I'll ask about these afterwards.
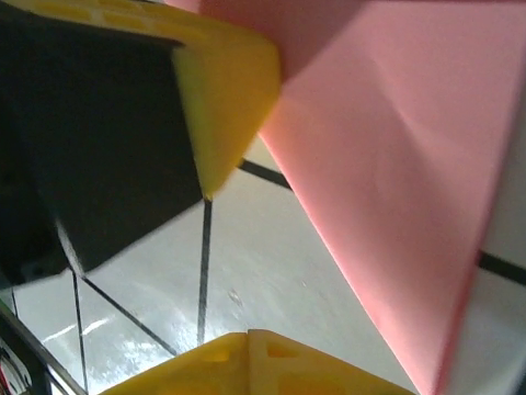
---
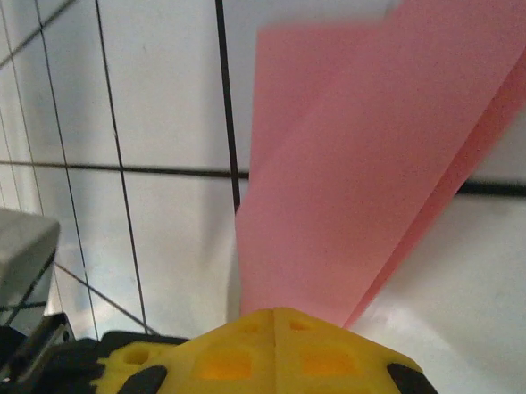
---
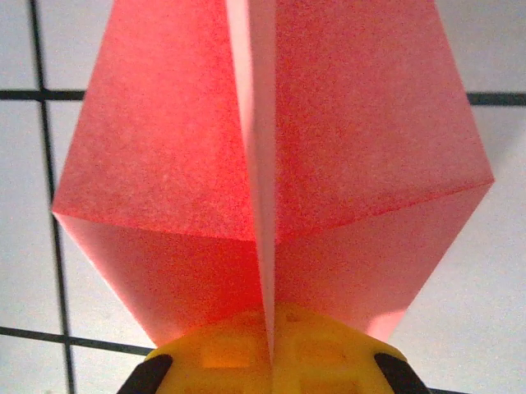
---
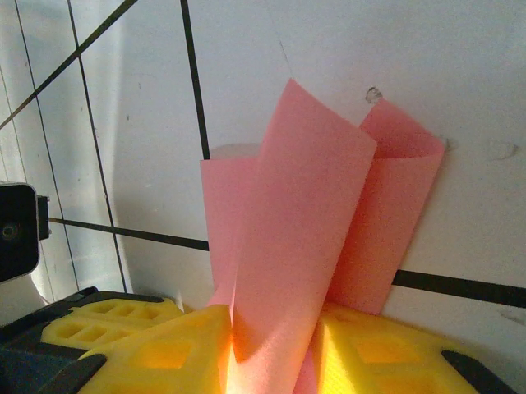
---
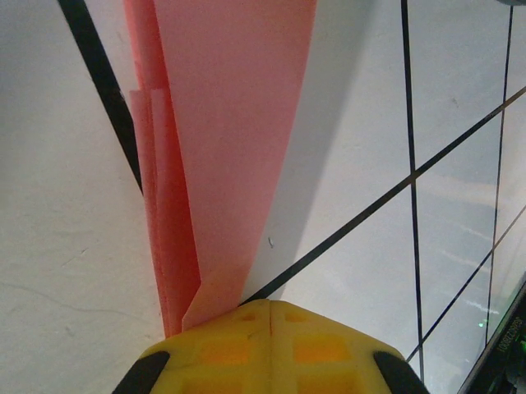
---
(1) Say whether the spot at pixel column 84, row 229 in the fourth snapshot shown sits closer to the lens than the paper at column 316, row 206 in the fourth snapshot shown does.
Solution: no
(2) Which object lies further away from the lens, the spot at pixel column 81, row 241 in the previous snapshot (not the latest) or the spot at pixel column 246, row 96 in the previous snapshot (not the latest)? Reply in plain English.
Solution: My answer is the spot at pixel column 81, row 241 in the previous snapshot (not the latest).
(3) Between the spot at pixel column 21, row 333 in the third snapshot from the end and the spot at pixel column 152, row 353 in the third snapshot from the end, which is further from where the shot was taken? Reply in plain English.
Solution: The spot at pixel column 21, row 333 in the third snapshot from the end sits farther back.
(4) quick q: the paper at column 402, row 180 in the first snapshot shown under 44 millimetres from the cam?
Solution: no
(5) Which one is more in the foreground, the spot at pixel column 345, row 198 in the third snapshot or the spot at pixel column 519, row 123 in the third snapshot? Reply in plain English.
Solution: The spot at pixel column 345, row 198 in the third snapshot is nearer the lens.
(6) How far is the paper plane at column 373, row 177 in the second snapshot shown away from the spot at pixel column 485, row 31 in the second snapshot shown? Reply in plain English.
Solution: Best guess: 40 millimetres.
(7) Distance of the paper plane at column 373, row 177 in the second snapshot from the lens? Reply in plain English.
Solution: Looks like 94 millimetres.
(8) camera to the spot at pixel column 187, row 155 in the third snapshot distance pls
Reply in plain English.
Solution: About 63 millimetres.
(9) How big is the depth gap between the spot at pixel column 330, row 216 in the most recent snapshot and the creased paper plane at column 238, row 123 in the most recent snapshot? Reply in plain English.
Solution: The gap is 30 millimetres.
